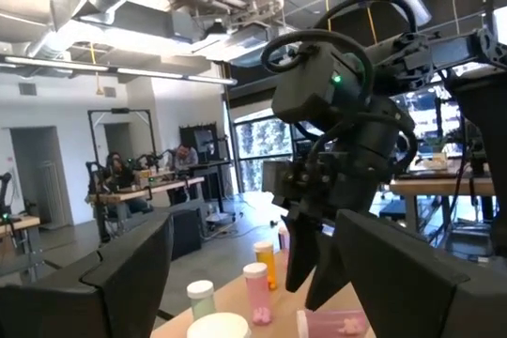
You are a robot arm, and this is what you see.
Say whether the arm needs to shift left or right to align with the pink bottle at (x=254, y=270).
right

can u tell if the white cap at (x=200, y=289) is left or right of gripper
left

how much up/down does the arm need to go, in the gripper's frame, to face the white cap at (x=200, y=289) straight on
15.7 centimetres down

Estimate the distance between the camera and the white cap at (x=200, y=289).
30.1 centimetres

distance from camera to the pink bottle at (x=254, y=270)?
33.3 centimetres

